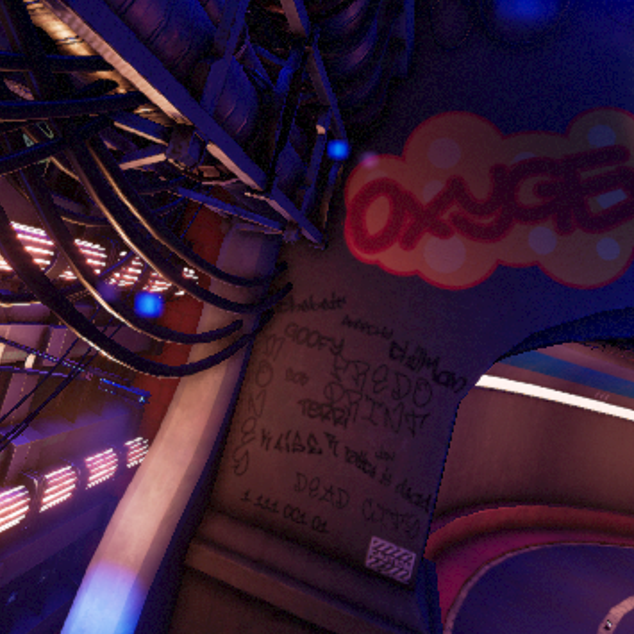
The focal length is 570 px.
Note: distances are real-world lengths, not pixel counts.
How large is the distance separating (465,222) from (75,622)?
10.5 m

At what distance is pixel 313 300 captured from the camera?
1330 centimetres

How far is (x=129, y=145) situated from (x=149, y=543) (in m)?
6.90

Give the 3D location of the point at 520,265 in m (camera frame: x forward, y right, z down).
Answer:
(12.65, 4.25, -1.21)

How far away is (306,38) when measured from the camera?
23.7 feet

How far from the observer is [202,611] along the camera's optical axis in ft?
43.1

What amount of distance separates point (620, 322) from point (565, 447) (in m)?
29.7

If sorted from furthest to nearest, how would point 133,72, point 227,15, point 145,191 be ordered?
point 145,191, point 227,15, point 133,72

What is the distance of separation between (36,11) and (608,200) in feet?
39.3

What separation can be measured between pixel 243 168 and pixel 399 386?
780cm

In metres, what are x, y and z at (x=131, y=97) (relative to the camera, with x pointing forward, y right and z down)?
(4.37, -1.55, -1.82)

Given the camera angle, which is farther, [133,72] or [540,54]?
[540,54]

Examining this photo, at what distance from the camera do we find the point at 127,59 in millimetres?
3510

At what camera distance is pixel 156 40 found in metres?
4.34

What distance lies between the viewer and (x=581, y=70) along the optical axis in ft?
40.9

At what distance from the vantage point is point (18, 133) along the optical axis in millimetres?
4067

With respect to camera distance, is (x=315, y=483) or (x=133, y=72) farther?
(x=315, y=483)

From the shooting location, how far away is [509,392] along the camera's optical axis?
36.2m

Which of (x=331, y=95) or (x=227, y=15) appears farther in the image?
(x=331, y=95)

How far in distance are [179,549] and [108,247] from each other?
624cm

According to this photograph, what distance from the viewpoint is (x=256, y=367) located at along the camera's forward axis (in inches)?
531

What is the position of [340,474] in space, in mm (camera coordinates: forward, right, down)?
(13181, 404, 3223)

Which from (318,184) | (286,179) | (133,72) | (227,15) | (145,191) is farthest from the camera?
(318,184)
